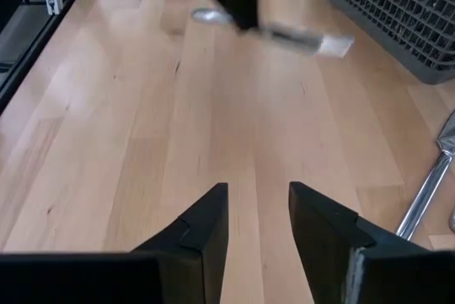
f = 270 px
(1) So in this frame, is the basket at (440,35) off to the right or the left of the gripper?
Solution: Right
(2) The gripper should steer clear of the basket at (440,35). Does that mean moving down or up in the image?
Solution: Down
